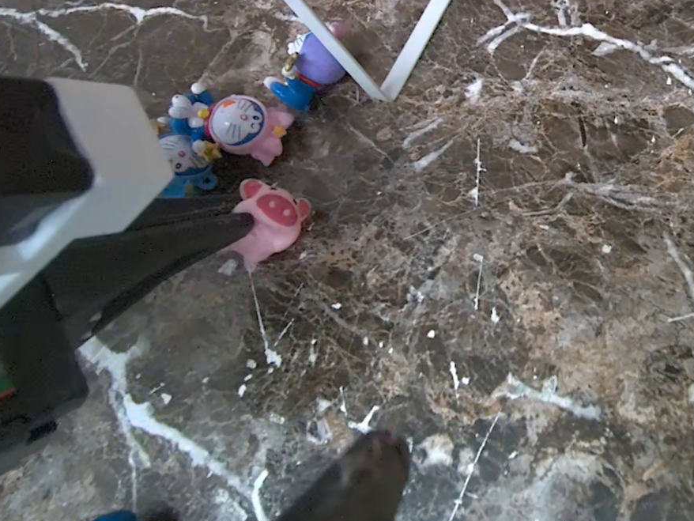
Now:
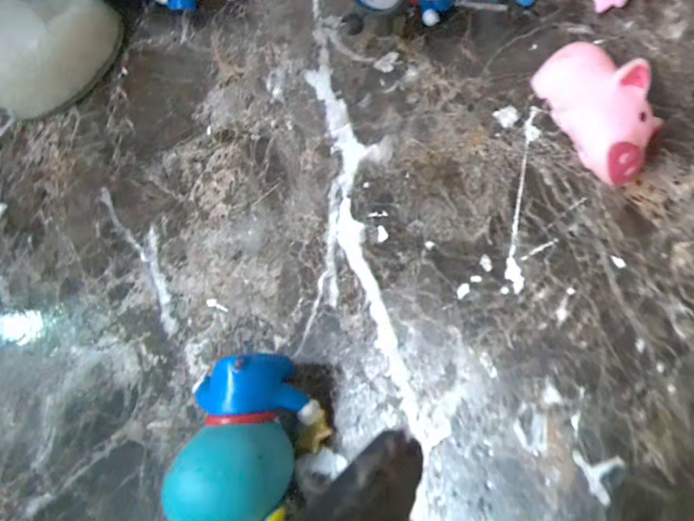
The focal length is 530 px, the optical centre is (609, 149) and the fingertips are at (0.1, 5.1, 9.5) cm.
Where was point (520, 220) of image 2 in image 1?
[264, 324]
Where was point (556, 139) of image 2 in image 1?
[270, 260]
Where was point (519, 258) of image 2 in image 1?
[273, 345]
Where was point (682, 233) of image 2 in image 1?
[368, 265]
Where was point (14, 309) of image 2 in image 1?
out of view
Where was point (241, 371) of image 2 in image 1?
out of view
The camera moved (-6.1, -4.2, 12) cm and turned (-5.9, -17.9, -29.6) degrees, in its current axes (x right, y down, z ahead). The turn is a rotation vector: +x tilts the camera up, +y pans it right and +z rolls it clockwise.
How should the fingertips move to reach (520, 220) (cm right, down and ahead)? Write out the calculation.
In image 1: (264, 324)
Lens distortion: small, but non-square pixels can throw off triangulation
Estimated depth: about 17.7 cm
Right of the camera: about -3.0 cm
Down from the camera: about 2.2 cm
Offset = (right, down, depth) - fingertips = (-3.0, 2.2, 17.7) - (0.1, 5.1, 9.5) = (-3.1, -2.9, 8.2) cm
Is that point where the fingertips would close? no
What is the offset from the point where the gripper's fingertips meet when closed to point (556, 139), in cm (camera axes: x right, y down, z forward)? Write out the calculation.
In image 1: (270, 260)
Lens distortion: small
With the camera's turn undone = (270, 260) rotated by (5.9, 17.9, 29.6) degrees = (469, 77)
Parallax in x = 469 - 556 = -87 px
Pixels from centre = 469 - 609 = -140 px
Depth = (focal length * move right - pixels from centre * move ahead) / parallax = (530 * (-6.1) - (-140) * 12) / (-87) = (-3233 - (-1680)) / (-87) = -1553 / (-87) = 17.9 cm
Right of the camera = (x - centre x) * depth / focal length = (556 - 609) * 17.9 / 530 = -1.8 cm
Down from the camera = (y - centre y) * depth / focal length = (139 - 149) * 17.9 / 530 = -0.3 cm
Offset = (right, down, depth) - fingertips = (-1.8, -0.3, 17.9) - (0.1, 5.1, 9.5) = (-1.9, -5.4, 8.4) cm
Is that point where the fingertips would close? no
